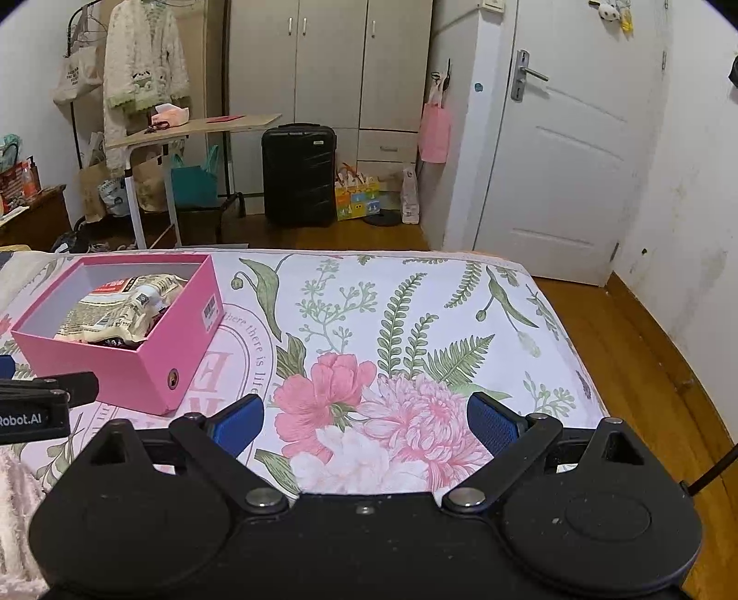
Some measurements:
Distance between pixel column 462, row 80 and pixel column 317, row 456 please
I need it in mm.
The actual distance between pixel column 462, row 80 and pixel column 317, row 456 is close to 1469 mm.
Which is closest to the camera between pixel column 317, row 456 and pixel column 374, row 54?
Looking at pixel column 317, row 456 and pixel column 374, row 54, the camera sits closer to pixel column 317, row 456.
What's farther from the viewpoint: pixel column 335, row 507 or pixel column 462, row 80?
Between pixel column 335, row 507 and pixel column 462, row 80, the more distant from the lens is pixel column 462, row 80.
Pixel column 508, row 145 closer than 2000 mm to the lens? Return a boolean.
true
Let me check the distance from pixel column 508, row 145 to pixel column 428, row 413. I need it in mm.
Pixel column 508, row 145 and pixel column 428, row 413 sit about 1280 mm from each other.
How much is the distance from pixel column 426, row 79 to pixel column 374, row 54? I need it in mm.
Pixel column 426, row 79 and pixel column 374, row 54 sit about 327 mm from each other.
